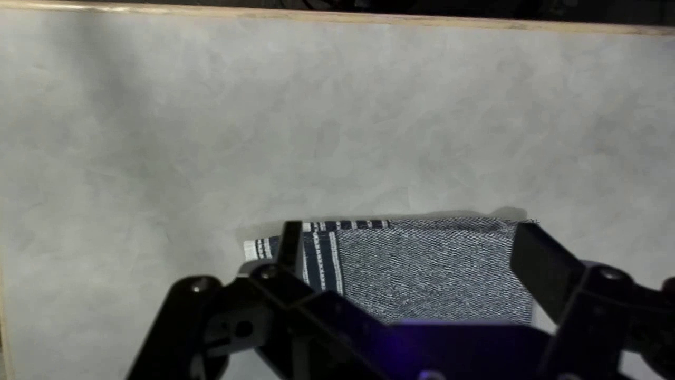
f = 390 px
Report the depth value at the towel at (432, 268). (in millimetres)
478
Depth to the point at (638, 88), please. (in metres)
0.493
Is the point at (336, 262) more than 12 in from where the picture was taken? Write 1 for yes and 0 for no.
1
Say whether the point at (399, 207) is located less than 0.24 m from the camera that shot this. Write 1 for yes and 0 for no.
0
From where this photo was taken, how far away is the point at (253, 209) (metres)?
0.474
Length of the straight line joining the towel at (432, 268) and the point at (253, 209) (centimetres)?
23.1
